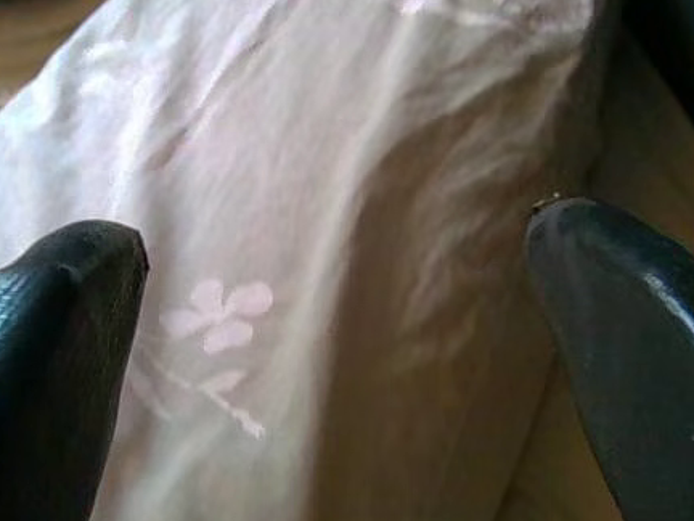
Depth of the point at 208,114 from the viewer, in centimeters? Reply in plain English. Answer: In camera coordinates, the point at 208,114 has a depth of 34.7 centimeters.
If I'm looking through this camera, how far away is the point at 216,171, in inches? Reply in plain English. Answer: The distance from the camera to the point at 216,171 is 12.3 inches.
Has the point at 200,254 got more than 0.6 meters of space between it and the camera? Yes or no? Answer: no
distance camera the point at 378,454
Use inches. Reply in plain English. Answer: The distance between the lens and the point at 378,454 is 8.8 inches.
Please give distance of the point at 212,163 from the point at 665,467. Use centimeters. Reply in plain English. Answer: distance from the point at 212,163 to the point at 665,467 is roughly 27.8 centimeters
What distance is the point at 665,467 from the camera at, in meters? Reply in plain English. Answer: The range from the camera to the point at 665,467 is 0.070 meters.
